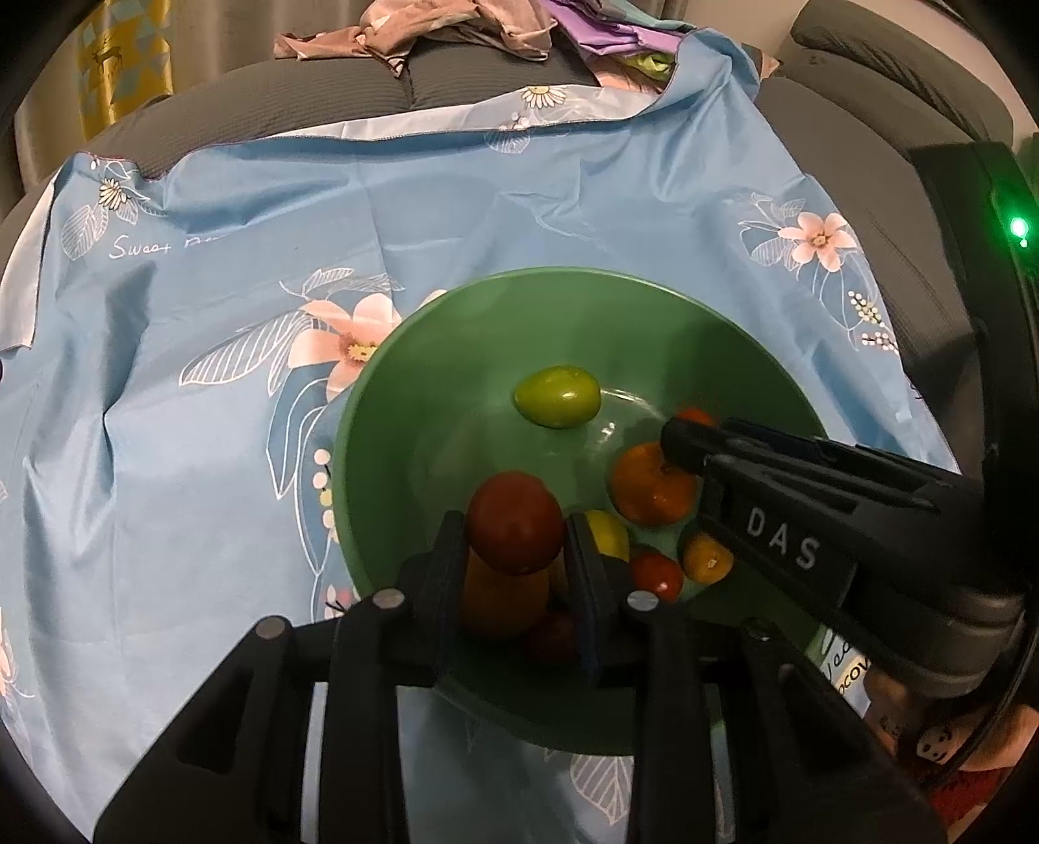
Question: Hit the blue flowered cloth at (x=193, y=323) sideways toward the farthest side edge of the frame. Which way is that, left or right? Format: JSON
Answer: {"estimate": "right"}

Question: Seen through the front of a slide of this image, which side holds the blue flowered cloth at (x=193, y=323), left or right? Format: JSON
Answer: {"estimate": "left"}

